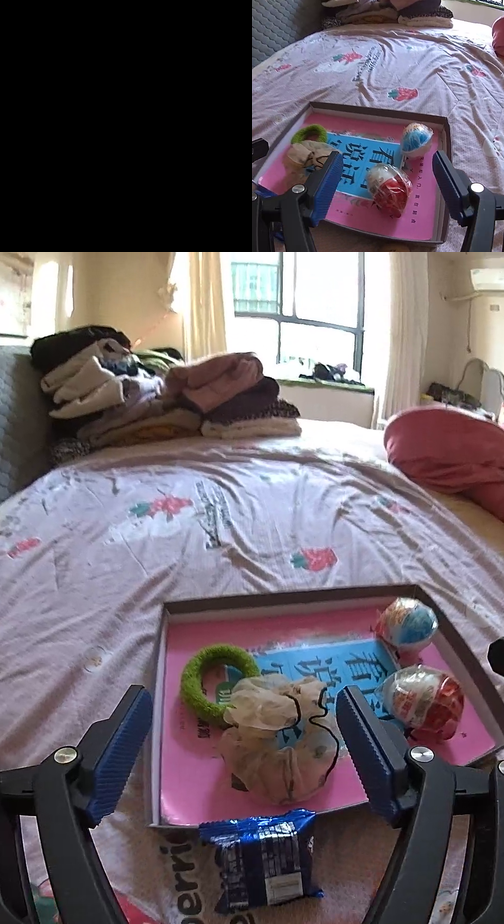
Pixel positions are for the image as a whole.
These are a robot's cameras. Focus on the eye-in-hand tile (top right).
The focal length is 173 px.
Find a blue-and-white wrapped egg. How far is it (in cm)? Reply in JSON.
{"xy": [416, 140], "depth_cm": 23.7}
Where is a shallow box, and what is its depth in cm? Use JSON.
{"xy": [447, 138], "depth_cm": 28.4}
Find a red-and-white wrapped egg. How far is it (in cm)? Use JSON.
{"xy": [389, 187], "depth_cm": 18.5}
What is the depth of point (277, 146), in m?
0.274
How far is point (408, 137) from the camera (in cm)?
24.5
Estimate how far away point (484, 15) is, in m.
2.136
